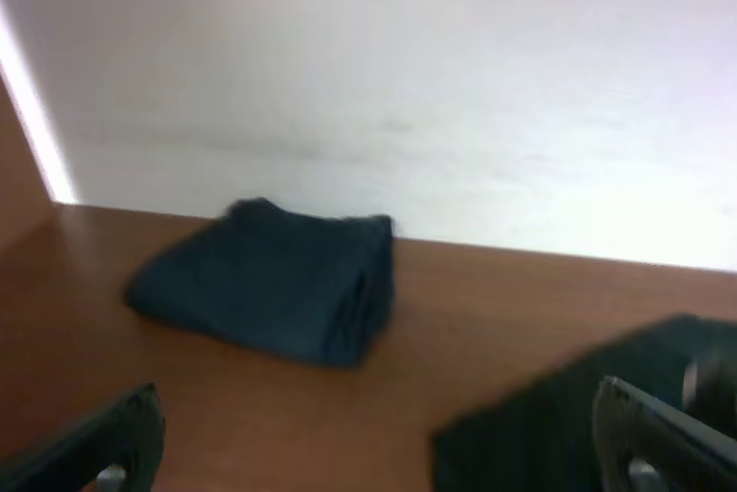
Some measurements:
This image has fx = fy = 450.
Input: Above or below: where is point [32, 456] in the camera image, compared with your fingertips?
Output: below
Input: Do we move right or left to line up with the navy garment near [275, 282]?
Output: left
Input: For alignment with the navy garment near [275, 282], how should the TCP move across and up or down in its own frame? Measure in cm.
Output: left by 11.9; down by 18.1
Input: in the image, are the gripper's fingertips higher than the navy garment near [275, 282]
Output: no
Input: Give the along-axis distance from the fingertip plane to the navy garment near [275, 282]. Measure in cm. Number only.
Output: 35.6
